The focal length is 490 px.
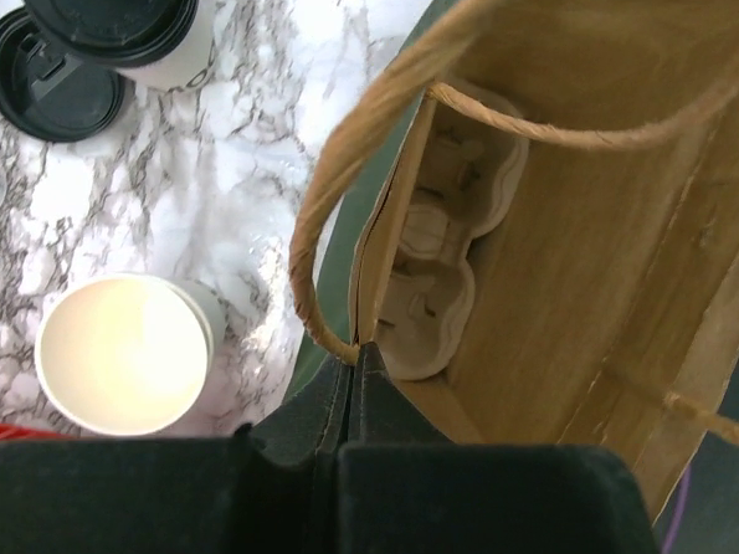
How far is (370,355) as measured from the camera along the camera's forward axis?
0.413ft

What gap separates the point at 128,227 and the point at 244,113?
12.4 cm

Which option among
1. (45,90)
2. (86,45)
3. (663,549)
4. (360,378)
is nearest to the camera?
(360,378)

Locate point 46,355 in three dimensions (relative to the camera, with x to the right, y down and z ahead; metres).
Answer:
(-0.171, 0.042, 0.257)

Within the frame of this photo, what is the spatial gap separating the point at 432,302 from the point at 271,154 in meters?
0.168

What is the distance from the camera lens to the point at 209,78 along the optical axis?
370 millimetres

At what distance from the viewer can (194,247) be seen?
379 mm

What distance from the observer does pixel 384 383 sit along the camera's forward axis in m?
0.105

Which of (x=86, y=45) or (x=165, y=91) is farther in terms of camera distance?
(x=165, y=91)

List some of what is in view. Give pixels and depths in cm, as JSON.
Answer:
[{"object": "empty plain cup", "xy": [124, 355], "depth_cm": 27.0}, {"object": "pulp holder", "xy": [450, 260], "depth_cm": 36.8}]

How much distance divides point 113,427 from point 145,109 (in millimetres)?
236

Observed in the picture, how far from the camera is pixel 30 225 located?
14.55 inches

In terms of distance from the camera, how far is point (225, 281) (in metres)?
0.382

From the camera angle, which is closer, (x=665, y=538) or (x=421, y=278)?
(x=421, y=278)

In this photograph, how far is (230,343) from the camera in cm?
38.6

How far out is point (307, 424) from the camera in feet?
0.274

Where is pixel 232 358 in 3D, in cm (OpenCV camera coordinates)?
(-10.9, 6.5, 38.7)

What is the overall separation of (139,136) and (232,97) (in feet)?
0.249
